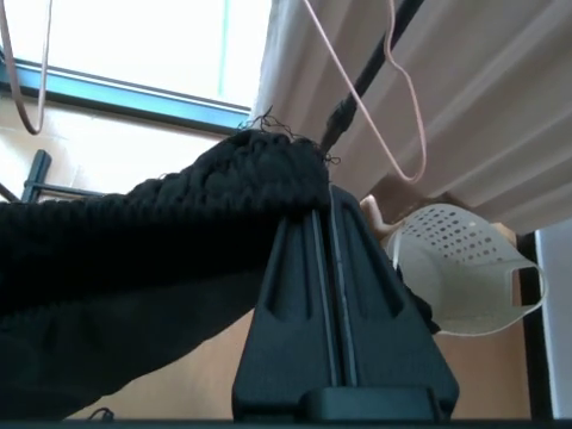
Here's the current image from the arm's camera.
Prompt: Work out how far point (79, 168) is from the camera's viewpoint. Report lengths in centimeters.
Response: Roughly 113.3 cm.

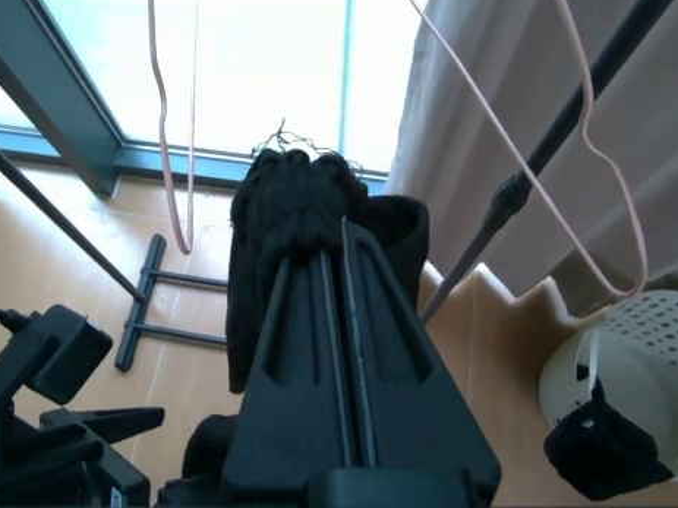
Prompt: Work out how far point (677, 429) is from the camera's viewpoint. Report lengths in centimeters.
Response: Roughly 115.6 cm.

